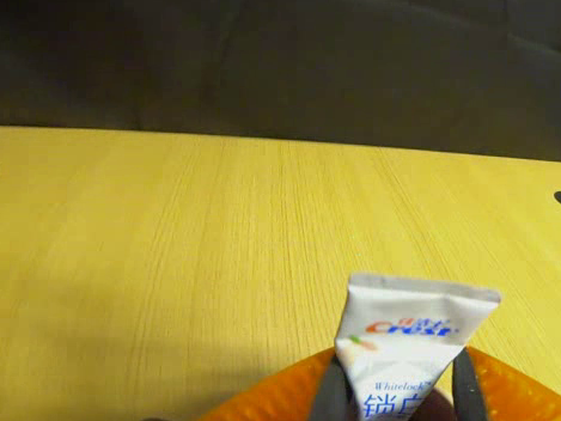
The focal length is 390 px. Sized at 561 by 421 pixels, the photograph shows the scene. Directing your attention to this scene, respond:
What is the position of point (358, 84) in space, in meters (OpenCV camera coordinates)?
(0.089, -0.177, 0.442)

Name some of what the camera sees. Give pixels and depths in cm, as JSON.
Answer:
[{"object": "toothpaste", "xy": [397, 360], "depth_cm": 12.0}]

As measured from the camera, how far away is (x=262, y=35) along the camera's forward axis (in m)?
0.392

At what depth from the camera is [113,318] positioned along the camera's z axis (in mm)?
269

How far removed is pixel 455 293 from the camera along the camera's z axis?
0.347 feet

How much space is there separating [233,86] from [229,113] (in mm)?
43

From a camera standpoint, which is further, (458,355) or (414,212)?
(414,212)

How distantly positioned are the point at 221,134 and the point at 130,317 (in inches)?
12.39

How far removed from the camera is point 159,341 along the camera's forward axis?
0.847ft

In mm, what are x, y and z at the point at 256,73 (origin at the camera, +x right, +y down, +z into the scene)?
(-37, -181, 433)

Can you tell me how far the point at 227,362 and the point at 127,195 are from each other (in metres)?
0.233

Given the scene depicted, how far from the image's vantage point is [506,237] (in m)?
0.380

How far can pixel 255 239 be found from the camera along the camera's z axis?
1.172 feet

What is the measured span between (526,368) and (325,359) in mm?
212

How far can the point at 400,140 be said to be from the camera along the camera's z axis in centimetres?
51.0

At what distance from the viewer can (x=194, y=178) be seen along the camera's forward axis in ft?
1.409

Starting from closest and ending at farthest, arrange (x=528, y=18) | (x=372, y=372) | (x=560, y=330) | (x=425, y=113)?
(x=372, y=372), (x=560, y=330), (x=528, y=18), (x=425, y=113)

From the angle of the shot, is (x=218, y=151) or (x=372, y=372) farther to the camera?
(x=218, y=151)
